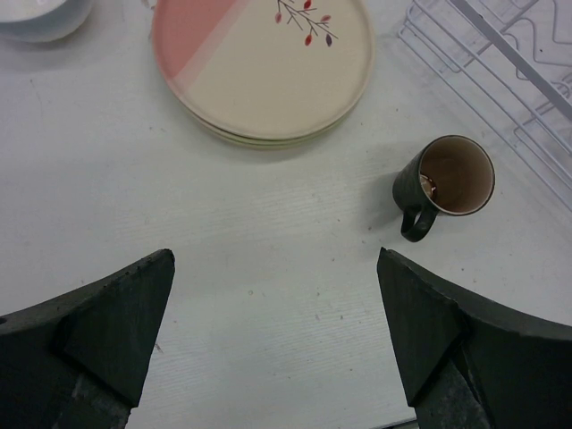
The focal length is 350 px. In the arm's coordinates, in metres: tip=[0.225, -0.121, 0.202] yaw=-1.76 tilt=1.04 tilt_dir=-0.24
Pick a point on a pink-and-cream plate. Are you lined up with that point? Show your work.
Pink-and-cream plate: pixel (269, 71)
Where the gripper would land if lowered vertically: (260, 282)
Gap right in the picture ≈ 0.003 m
Gap up in the picture ≈ 0.192 m
Picture right, in the arm's axes = (cos(yaw), sin(yaw)) = (cos(-1.76), sin(-1.76)) = (-0.188, -0.982)
Picture up, in the arm's axes = (-sin(yaw), cos(yaw)) = (0.982, -0.188)
Move = gap right * picture right + gap up * picture up = 0.003 * (-0.188, -0.982) + 0.192 * (0.982, -0.188) = (0.188, -0.039) m
Target = tip + move = (0.225, -0.121) + (0.188, -0.039) = (0.413, -0.160) m
Distance to move = sqrt(0.188^2 + (-0.039)^2) = 0.192 m
Lined up (within 0.02 m)? 0.192 >= 0.02, so no
